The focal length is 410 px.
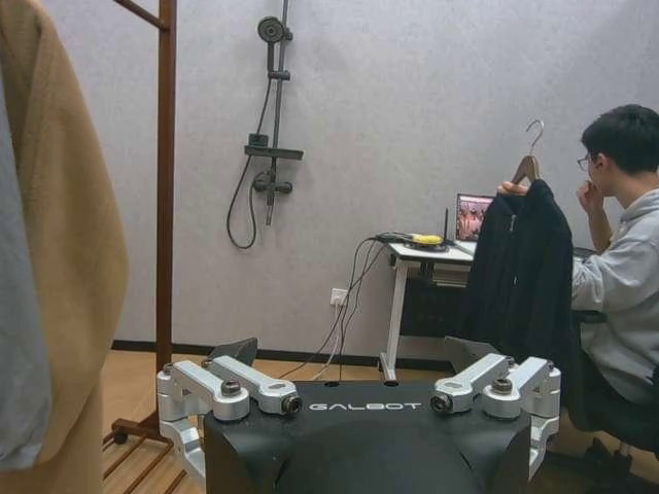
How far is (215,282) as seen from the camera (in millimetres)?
2147

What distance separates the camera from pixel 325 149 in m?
2.05

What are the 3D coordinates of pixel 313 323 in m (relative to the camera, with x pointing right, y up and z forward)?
(-0.097, -0.385, 2.217)

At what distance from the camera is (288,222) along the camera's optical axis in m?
2.11

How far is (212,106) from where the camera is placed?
1984 millimetres

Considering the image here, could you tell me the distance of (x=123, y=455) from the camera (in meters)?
1.34

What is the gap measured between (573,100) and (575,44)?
26.5 centimetres

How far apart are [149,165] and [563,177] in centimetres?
214.2

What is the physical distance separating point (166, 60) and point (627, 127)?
1356 mm

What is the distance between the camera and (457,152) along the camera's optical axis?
2.08 meters

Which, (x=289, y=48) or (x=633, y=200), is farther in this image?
(x=289, y=48)

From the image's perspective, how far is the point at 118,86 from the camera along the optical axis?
1951 mm

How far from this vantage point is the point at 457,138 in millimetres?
2072

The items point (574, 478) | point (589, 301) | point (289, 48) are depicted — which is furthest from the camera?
point (289, 48)

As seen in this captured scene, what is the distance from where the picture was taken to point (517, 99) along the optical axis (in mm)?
2048

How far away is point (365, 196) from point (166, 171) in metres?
1.09

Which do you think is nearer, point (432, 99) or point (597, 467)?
point (597, 467)

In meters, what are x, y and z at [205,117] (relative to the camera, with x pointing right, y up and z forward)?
(-0.620, 0.667, 1.993)

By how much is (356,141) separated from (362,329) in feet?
3.28

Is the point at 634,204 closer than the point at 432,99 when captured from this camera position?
Yes

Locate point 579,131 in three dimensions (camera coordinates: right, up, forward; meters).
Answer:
(1.276, 0.628, 2.072)

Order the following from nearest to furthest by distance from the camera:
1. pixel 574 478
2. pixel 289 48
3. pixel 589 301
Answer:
pixel 589 301 < pixel 574 478 < pixel 289 48

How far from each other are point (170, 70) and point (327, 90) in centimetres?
97.5
